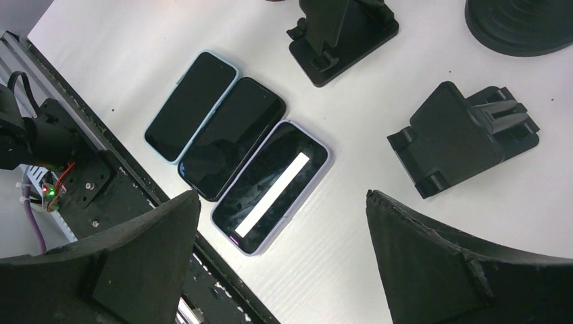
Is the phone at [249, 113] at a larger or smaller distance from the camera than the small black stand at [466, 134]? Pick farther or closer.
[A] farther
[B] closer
[A] farther
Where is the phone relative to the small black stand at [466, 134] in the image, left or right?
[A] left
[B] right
[A] left
